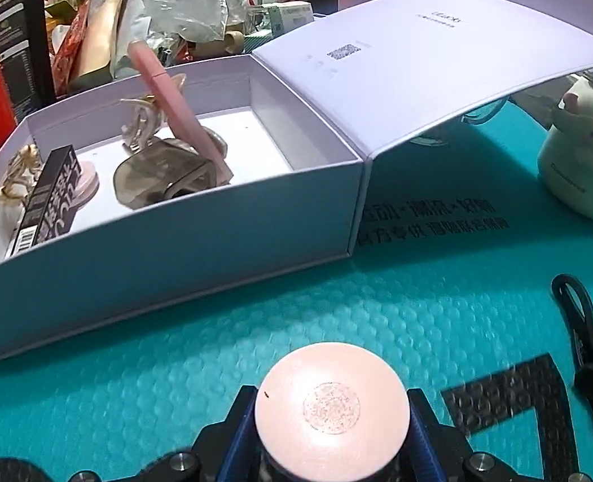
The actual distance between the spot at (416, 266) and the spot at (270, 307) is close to 8.0 centimeters.
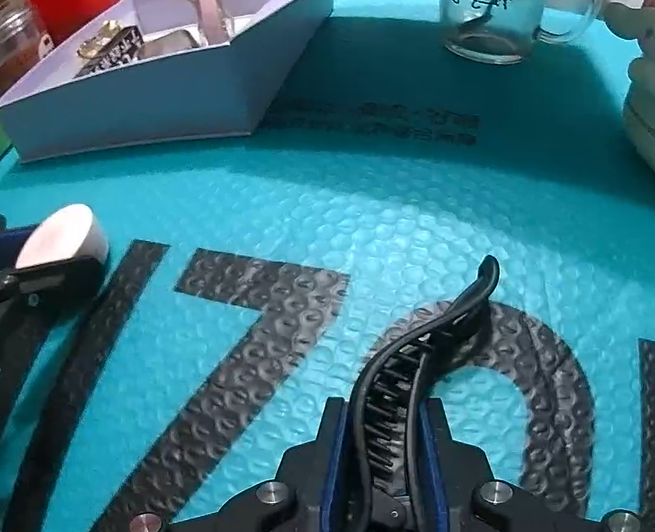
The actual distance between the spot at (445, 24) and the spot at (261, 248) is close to 22.2 centimeters.
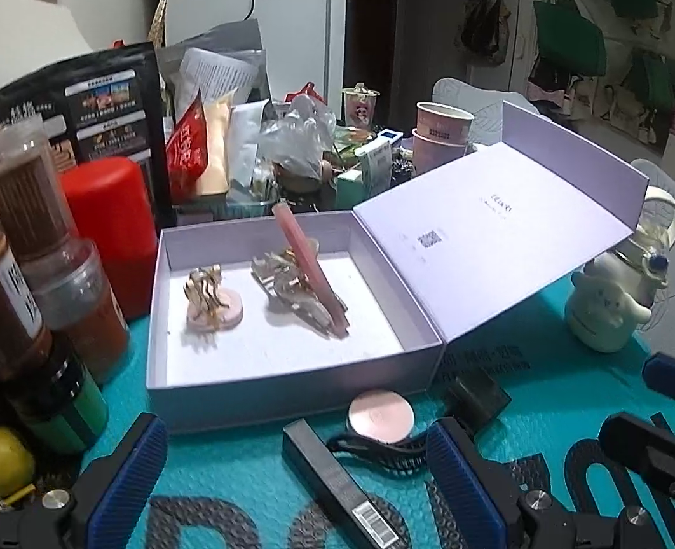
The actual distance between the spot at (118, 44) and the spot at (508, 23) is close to 199.2 centimeters.
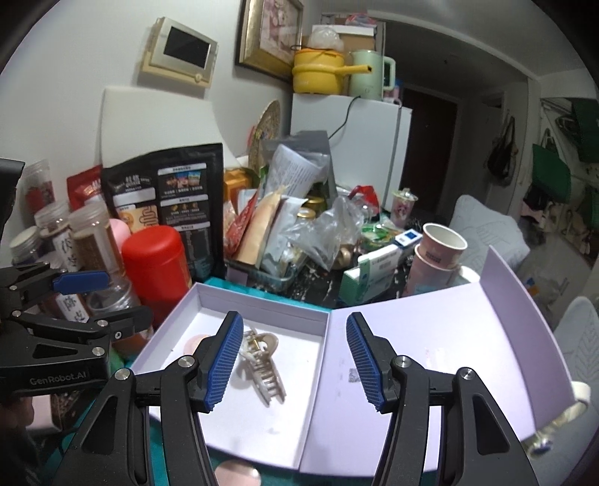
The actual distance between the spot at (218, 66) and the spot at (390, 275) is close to 73.5 centimeters.
